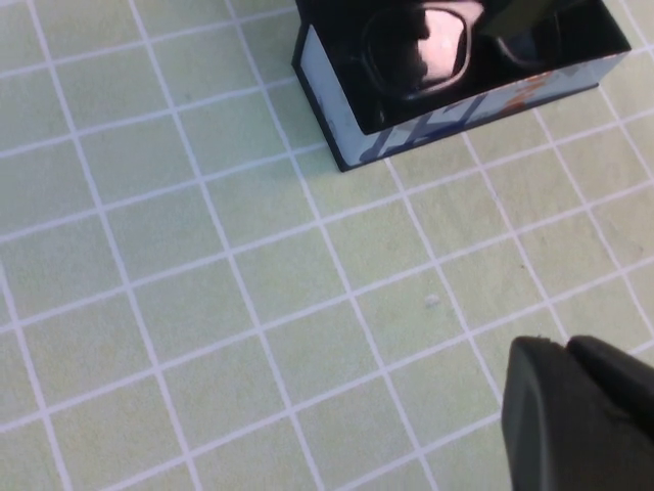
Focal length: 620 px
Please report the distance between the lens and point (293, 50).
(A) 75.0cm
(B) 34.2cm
B
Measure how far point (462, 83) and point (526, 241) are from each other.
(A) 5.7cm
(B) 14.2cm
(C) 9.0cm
C
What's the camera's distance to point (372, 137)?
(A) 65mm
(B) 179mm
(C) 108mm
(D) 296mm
D
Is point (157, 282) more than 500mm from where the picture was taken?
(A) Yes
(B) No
B
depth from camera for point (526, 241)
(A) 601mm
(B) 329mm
B
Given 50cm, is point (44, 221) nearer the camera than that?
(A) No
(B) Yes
B
